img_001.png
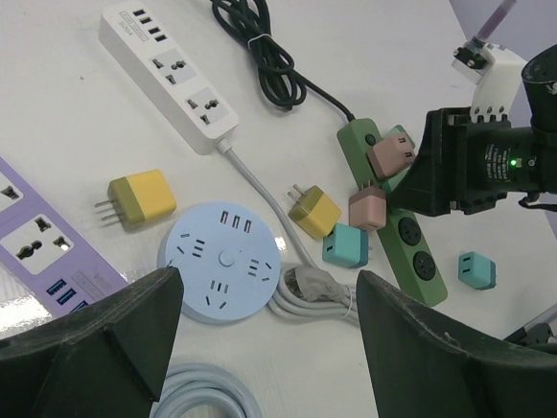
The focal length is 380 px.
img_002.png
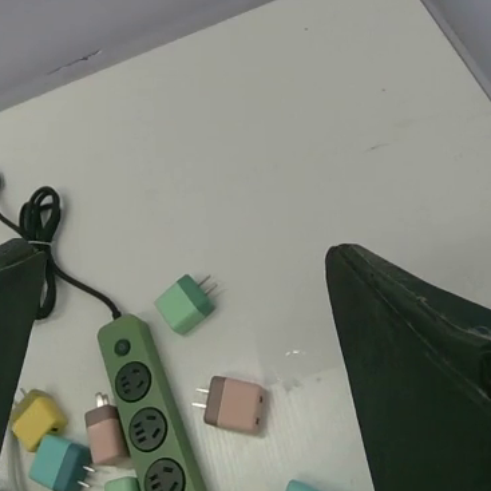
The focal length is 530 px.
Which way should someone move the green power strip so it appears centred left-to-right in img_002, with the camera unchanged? right
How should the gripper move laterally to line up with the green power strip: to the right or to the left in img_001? right
